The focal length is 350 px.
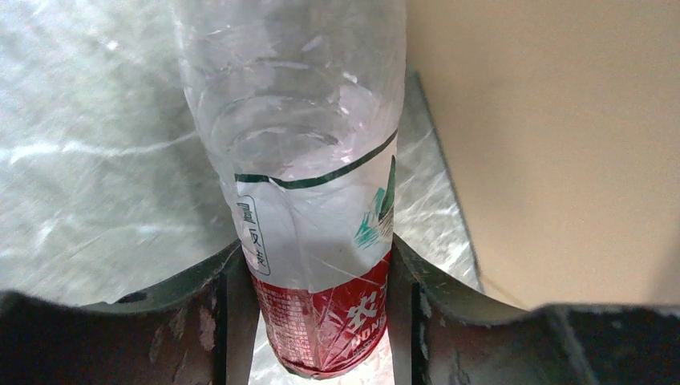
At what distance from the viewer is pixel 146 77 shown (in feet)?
0.348

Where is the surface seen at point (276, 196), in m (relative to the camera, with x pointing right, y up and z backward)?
(-0.016, 0.000, -0.088)

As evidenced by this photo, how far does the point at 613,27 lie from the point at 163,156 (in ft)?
0.425

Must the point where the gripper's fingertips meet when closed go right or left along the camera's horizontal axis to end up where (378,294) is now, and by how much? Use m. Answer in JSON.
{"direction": "right", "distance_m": 0.019}

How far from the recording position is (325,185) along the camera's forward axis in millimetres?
88

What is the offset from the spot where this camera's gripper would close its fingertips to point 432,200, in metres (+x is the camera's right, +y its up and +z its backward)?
(0.066, 0.014, -0.072)

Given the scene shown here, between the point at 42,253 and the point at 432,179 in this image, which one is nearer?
the point at 42,253

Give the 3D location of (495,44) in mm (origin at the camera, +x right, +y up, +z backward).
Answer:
(48, 46, -105)

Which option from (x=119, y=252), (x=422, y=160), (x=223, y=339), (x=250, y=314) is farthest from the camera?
(x=422, y=160)

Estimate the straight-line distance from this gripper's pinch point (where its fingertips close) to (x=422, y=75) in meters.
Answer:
0.083

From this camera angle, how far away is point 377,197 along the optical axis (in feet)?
0.320

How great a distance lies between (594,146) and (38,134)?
0.161 meters

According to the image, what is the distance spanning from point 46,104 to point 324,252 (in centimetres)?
8.8

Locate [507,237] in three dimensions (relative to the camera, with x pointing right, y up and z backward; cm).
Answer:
(9.9, -2.5, -20.3)

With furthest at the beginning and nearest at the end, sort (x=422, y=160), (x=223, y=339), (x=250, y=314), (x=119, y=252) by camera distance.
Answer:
1. (x=422, y=160)
2. (x=119, y=252)
3. (x=250, y=314)
4. (x=223, y=339)

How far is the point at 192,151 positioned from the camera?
124mm

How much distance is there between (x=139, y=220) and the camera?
12.3 centimetres

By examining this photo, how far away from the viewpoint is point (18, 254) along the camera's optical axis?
0.350ft

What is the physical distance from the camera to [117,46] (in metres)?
0.099

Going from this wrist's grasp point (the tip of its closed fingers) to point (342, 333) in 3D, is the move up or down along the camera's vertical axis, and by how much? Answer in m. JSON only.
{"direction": "down", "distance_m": 0.028}

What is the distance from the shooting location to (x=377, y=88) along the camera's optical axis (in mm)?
85

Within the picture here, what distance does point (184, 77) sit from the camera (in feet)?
0.367

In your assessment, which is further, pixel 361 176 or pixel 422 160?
pixel 422 160

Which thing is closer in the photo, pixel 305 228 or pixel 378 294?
pixel 305 228

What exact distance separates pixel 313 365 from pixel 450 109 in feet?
0.394

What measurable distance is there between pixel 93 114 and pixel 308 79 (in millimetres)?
70

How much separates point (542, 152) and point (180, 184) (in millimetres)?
132
